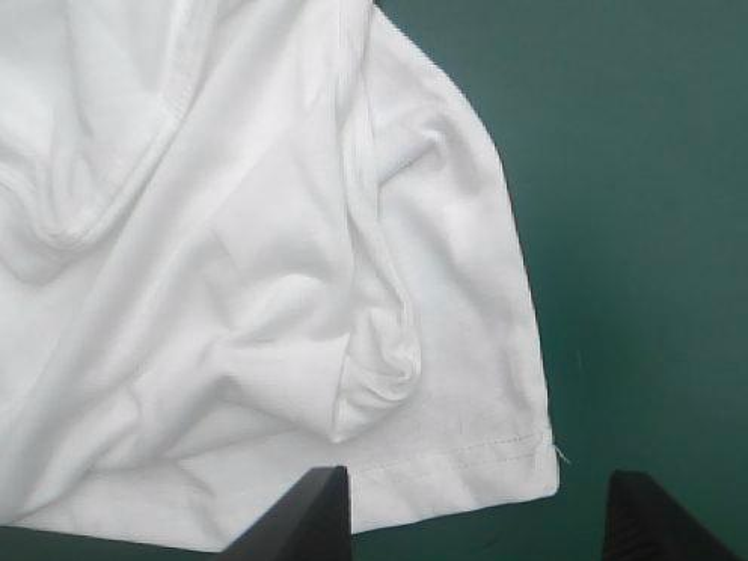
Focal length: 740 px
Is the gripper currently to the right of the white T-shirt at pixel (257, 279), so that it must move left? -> yep
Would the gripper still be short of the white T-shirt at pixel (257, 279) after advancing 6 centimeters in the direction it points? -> yep
